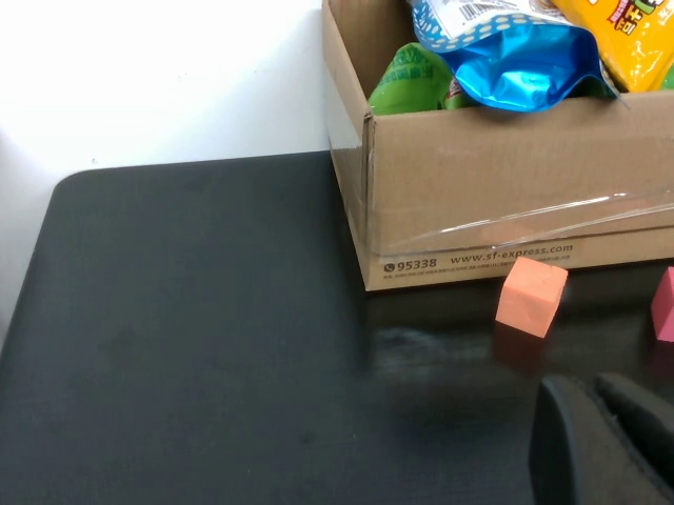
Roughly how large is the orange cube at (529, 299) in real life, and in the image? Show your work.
Actual size ≈ 5.2 cm
Edges: (519, 330), (542, 262)
Size in the image = √((542 - 519)² + (330 - 262)²) = 72 px
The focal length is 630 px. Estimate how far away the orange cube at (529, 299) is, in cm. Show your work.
Depth = focal length × actual size / size in the image = 630 × 5.2 / 72 = 45.5 cm
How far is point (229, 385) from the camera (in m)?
0.426
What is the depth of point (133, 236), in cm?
55.7
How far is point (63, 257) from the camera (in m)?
0.537
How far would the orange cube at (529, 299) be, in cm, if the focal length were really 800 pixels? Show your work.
Depth = focal length × actual size / size in the image = 800 × 5.2 / 72 = 57.8 cm
